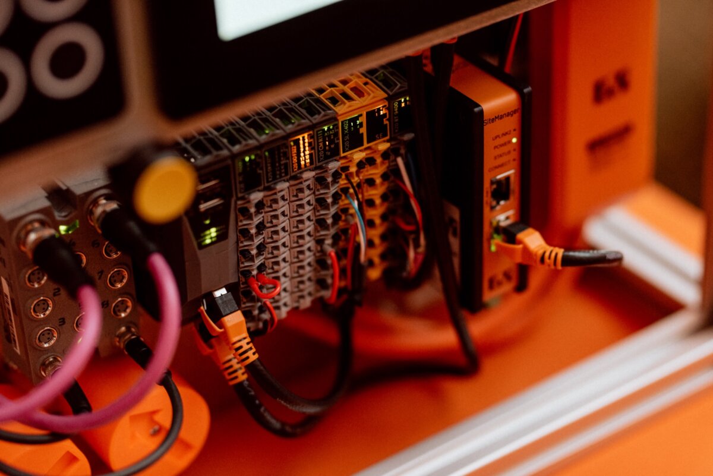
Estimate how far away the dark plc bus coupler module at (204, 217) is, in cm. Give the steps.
Edges: (202, 131), (208, 293)
True size ≈ 6.9 cm
Apparent size = √((208 − 202)² + (293 − 131)²) = 162 px
Focal length ≈ 1740 px
Distance from the camera = focal length × true size ÷ apparent size = 1740 × 6.9 ÷ 162 = 74.1 cm
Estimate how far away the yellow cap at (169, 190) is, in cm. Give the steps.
Edges: (165, 155), (165, 224)
True size ≈ 2.5 cm
Apparent size = 224 − 155 = 69 px
Distance from the camera = focal length × true size ÷ apparent size = 1740 × 2.5 ÷ 69 = 63.0 cm
